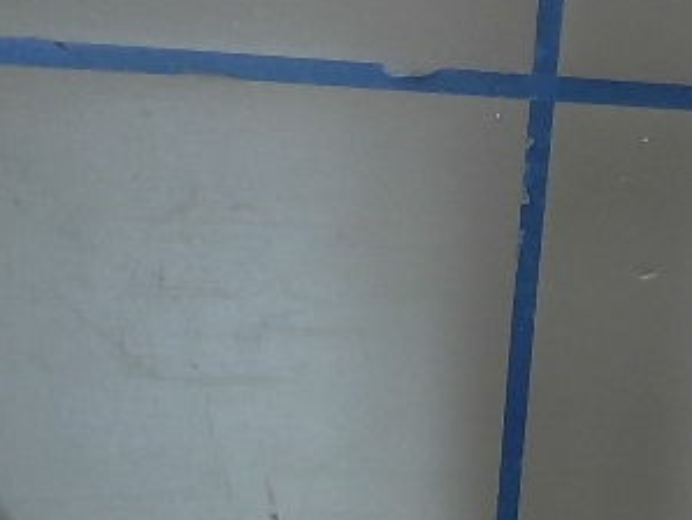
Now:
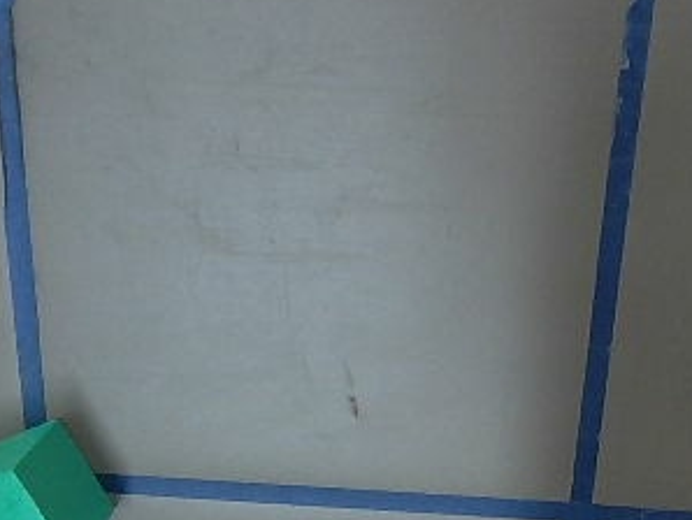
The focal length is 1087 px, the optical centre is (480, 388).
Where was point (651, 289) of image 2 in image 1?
[558, 405]
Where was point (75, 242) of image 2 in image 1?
[2, 371]
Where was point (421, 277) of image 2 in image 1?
[339, 398]
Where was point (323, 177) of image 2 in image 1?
[244, 306]
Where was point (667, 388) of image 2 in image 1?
[577, 499]
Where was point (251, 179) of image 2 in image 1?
[175, 309]
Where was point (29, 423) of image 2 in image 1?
out of view
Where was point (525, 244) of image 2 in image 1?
[438, 366]
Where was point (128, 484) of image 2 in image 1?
out of view
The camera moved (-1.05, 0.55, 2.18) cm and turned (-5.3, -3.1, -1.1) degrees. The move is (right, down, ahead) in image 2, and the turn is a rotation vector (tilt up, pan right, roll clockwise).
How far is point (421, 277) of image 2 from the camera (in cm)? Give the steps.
Same point in image 1: (339, 398)
Lens distortion: small
With the camera's turn undone = (339, 398) rotated by (5.3, 3.1, 1.1) degrees = (399, 295)
Shift in x = 399 − 421 = -22 px
Pixels from centre = 399 − 480 = -81 px
Depth = (focal length × move right − pixels from centre × move ahead) ÷ shift = (1087 × (-1.05) − (-81) × 2.18) ÷ (-22) = (-1141.35 − (-176.58)) ÷ (-22) = -964.77 ÷ (-22) = 43.9 cm
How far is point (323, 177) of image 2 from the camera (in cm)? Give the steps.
Same point in image 1: (244, 306)
Lens distortion: small
With the camera's turn undone = (244, 306) rotated by (5.3, 3.1, 1.1) degrees = (305, 201)
Shift in y = 201 − 177 = 24 px
Pixels from centre = 201 − 388 = -187 px
Depth = (focal length × move down − pixels from centre × move ahead) ÷ shift = (1087 × 0.55 − (-187) × 2.18) ÷ 24 = (597.85 − (-407.66)) ÷ 24 = 1005.51 ÷ 24 = 41.9 cm
